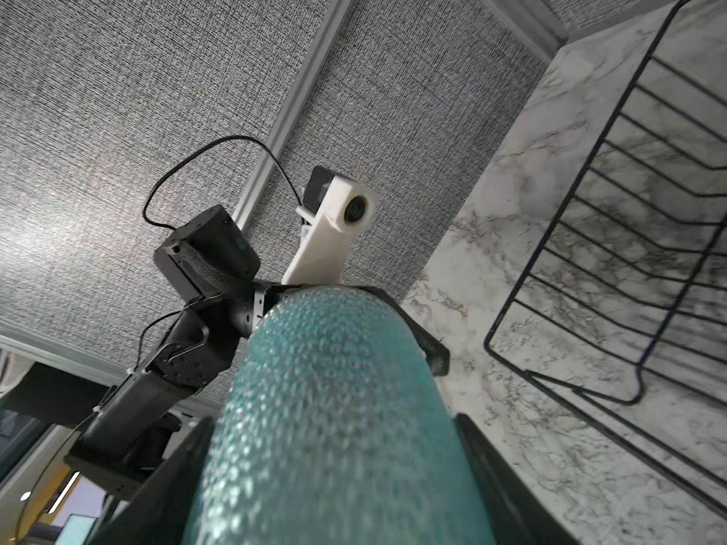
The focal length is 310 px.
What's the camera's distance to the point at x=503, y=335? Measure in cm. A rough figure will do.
44 cm.
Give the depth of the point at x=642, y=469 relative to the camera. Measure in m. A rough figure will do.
Maybe 0.28 m.
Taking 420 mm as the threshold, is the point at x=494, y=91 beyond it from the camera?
Yes
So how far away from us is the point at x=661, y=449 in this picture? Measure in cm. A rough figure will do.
Somewhere near 28 cm.
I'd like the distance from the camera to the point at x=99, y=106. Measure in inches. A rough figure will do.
20 in.
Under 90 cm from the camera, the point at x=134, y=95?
Yes
